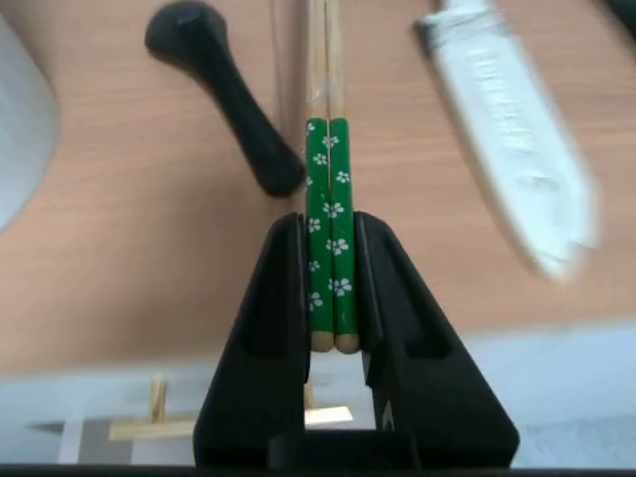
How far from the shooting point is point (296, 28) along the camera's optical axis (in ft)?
1.01

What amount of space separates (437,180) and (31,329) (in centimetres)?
19.6

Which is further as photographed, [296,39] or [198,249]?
[296,39]

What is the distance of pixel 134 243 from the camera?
0.20m

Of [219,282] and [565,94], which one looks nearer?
[219,282]

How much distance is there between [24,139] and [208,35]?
0.11m

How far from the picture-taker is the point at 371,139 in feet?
0.78

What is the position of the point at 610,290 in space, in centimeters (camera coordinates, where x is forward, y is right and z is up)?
(19.1, 12.5, -2.2)

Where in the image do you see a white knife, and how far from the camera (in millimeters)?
(517, 139), 230 millimeters

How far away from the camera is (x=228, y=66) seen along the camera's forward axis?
242 millimetres

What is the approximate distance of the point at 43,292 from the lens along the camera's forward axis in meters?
0.18

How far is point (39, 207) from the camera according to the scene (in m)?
0.21

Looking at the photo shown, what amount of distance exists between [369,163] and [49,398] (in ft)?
0.61

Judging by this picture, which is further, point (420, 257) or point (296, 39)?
point (296, 39)

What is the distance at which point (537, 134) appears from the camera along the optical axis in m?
0.23

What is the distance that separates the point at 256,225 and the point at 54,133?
12.9 centimetres

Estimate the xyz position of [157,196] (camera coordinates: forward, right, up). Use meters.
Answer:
(0.213, -0.081, 0.021)

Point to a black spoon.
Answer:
[224, 100]

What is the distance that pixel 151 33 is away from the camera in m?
0.26
